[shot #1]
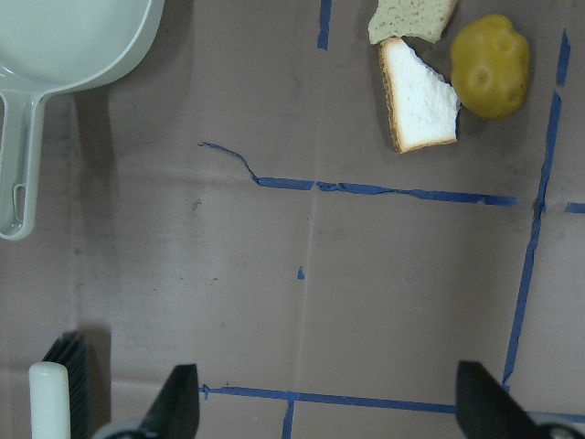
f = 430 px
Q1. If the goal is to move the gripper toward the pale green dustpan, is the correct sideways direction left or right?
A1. Left.

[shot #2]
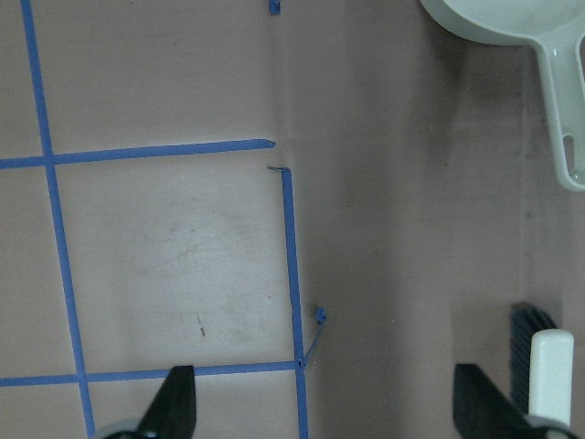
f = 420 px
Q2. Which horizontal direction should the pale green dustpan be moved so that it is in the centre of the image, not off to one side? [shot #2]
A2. Left.

